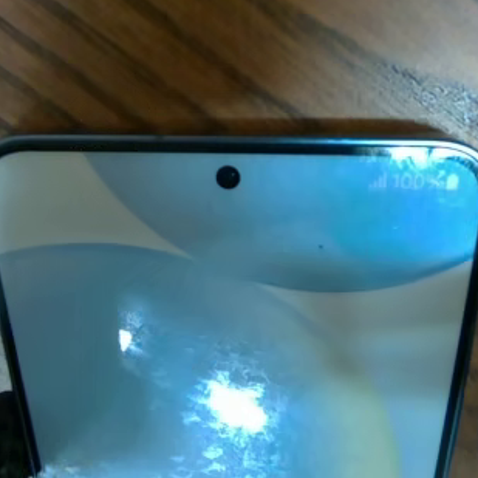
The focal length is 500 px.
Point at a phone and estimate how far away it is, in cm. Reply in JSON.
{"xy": [237, 276], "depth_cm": 7.7}
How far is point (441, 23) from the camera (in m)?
0.072
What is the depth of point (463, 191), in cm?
7.1
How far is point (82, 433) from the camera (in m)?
0.090
